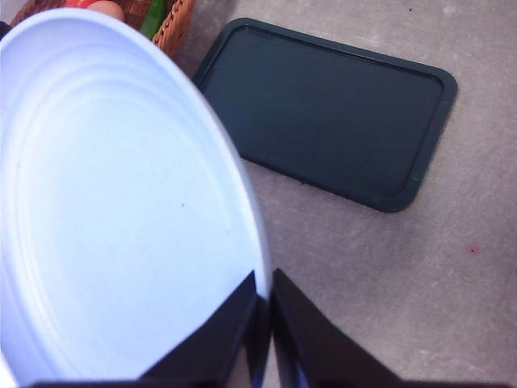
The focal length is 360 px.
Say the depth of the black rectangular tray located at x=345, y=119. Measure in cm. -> 37.2 cm
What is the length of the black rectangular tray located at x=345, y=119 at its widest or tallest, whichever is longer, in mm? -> 267 mm
